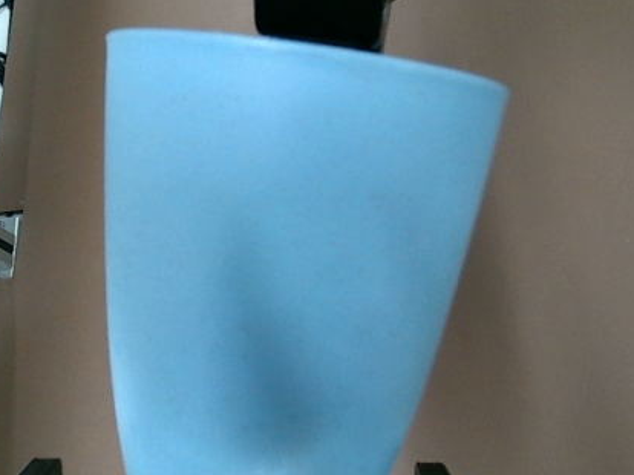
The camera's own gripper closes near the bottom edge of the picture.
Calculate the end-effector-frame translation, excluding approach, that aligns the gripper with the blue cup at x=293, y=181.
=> 1 inch right, 3 inches up
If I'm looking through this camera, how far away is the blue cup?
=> around 4 inches
